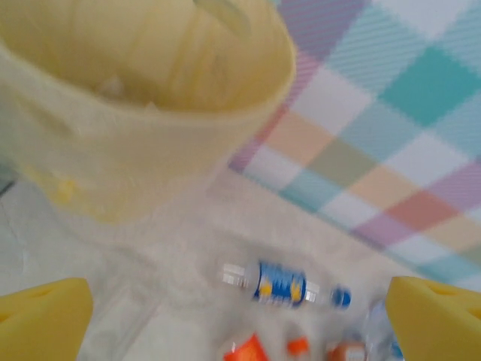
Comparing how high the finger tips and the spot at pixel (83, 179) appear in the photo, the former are lower.
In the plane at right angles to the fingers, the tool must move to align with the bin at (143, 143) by 6 centimeters left and 1 centimeter up.
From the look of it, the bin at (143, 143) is 19 centimeters from the camera.
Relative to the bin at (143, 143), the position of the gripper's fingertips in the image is lower.
